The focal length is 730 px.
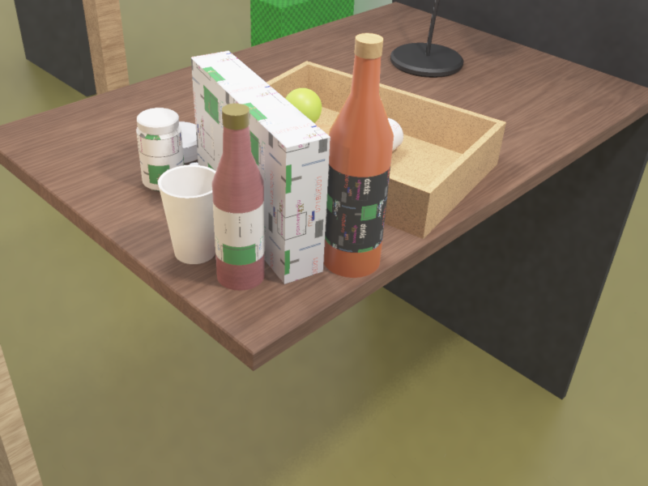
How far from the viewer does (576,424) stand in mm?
1900

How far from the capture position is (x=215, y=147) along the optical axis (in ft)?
3.31

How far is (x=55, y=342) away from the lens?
2.06 meters

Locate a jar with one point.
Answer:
[159, 144]

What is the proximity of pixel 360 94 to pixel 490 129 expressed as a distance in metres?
0.38

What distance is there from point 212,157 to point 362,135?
11.23 inches

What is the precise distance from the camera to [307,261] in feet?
3.02

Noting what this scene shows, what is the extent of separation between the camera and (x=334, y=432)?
1844 mm

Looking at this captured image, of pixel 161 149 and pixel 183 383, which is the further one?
pixel 183 383

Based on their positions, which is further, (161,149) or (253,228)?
(161,149)

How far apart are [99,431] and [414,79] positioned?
3.734ft

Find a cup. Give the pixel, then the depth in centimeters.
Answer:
[189, 211], 88.8 centimeters

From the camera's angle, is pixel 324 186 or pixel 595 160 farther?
pixel 595 160

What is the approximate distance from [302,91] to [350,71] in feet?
1.10

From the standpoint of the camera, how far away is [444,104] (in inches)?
46.77

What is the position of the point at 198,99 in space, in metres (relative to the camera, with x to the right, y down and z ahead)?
(-0.173, -0.198, 1.013)

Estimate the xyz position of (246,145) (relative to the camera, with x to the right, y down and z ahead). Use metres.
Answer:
(-0.086, -0.108, 0.811)

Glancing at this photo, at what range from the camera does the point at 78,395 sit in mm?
1905

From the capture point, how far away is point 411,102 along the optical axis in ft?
3.99

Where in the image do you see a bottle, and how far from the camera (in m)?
(238, 206), 0.835 m
